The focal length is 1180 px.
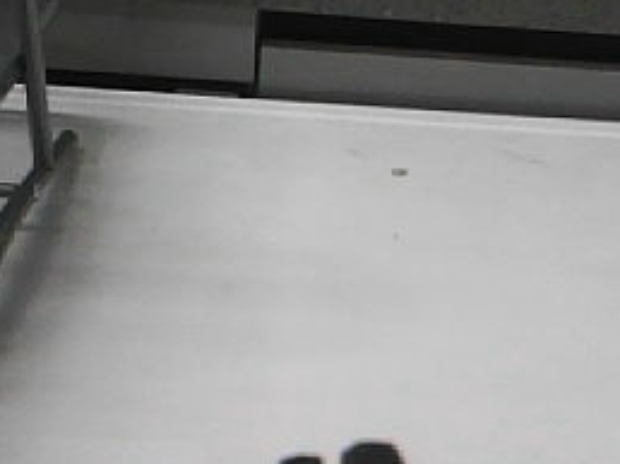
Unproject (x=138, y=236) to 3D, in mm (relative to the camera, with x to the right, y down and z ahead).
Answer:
(-79, 2, 547)

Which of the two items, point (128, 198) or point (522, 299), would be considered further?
point (128, 198)

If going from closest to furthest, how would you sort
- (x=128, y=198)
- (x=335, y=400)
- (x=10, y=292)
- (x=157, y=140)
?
(x=335, y=400)
(x=10, y=292)
(x=128, y=198)
(x=157, y=140)

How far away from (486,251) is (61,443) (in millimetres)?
231

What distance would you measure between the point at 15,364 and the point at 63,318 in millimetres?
36

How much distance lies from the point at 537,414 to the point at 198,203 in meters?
0.21

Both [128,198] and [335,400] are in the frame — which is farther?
[128,198]

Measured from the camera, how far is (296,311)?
1.644 ft

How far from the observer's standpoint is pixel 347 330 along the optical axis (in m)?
0.49

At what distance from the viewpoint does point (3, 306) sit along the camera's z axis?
19.26 inches

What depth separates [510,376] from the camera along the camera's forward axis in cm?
47.0

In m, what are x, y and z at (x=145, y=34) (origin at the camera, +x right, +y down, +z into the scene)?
(-0.096, -0.115, 0.688)

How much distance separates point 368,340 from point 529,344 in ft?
0.22

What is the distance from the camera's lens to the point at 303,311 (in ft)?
1.65

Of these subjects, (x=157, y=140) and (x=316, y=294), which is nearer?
(x=316, y=294)

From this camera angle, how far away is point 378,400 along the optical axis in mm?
450

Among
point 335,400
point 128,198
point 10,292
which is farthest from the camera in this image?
point 128,198

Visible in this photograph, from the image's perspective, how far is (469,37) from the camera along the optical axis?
0.70 m

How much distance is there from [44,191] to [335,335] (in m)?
0.18

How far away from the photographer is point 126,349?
1.535ft

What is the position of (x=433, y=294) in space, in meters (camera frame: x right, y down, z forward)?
(0.055, 0.028, 0.520)

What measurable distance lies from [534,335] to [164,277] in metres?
0.16

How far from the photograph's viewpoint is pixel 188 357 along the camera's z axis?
0.47 metres
